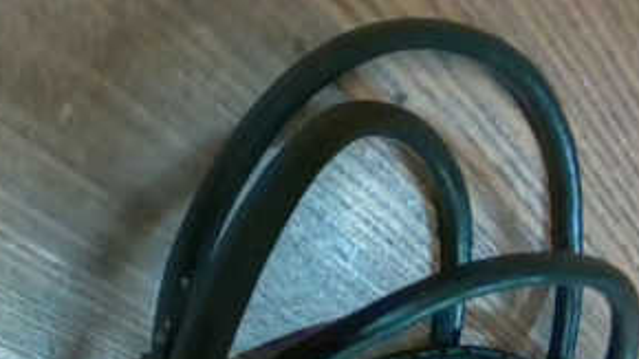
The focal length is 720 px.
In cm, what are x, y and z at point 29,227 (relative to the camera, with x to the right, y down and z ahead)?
(-4.7, 0.8, 11.0)

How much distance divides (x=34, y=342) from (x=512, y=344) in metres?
0.12

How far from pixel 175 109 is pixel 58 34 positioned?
2.3 cm

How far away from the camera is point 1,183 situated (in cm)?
10.4

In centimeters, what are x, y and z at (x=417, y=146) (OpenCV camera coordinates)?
(1.7, -0.6, 13.7)

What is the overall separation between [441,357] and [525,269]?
35 millimetres

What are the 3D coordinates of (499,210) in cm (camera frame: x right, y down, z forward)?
(3.8, 0.6, 16.5)

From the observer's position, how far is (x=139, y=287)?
12.6 cm

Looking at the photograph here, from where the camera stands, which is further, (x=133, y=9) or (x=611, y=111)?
(x=611, y=111)

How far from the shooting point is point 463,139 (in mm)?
150

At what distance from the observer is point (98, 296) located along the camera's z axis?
12.2 centimetres

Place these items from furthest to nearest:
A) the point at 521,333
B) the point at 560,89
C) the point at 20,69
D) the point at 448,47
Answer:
the point at 521,333 > the point at 560,89 > the point at 448,47 > the point at 20,69

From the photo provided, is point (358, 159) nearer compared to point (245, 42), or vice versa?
point (245, 42)

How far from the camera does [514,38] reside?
0.15 metres

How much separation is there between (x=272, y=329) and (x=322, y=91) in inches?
1.97

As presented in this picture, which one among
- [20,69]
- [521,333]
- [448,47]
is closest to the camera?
[20,69]

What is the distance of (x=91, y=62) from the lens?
0.10 metres

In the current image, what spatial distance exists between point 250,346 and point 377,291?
30 millimetres

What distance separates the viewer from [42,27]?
0.322 ft

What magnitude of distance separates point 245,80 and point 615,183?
4.04 inches

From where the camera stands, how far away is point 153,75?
110mm

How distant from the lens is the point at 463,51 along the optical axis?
136 mm

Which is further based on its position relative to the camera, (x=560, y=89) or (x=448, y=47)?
(x=560, y=89)
